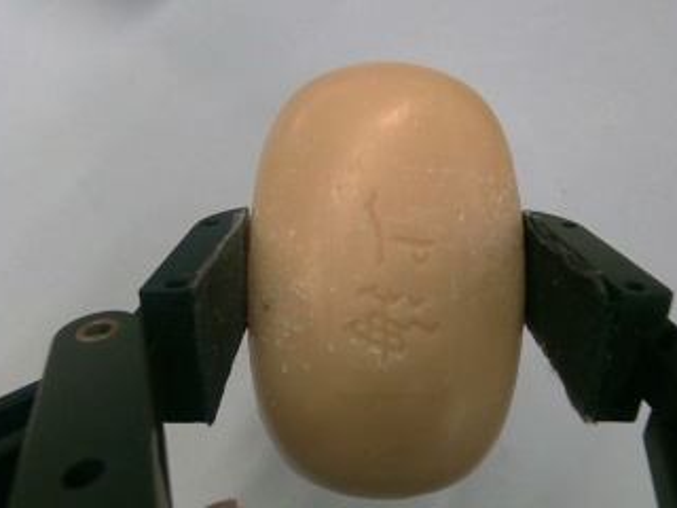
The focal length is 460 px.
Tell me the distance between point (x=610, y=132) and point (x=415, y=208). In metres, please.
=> Roughly 0.169 metres.
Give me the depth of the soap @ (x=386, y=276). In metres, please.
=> I'd estimate 0.080 metres.
